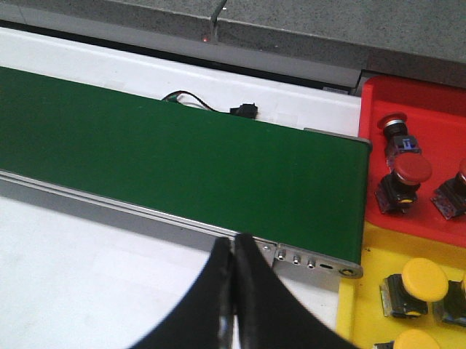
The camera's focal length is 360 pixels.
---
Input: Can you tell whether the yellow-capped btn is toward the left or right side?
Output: right
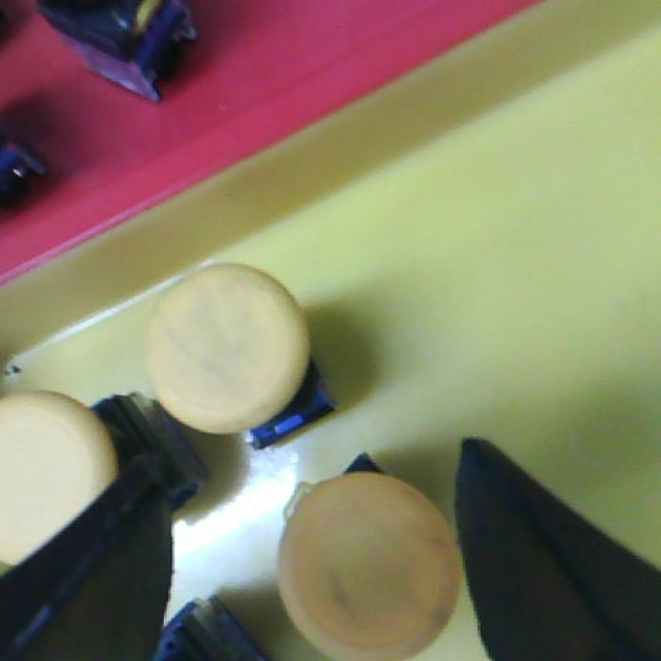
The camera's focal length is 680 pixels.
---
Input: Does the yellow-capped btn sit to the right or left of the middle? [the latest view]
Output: left
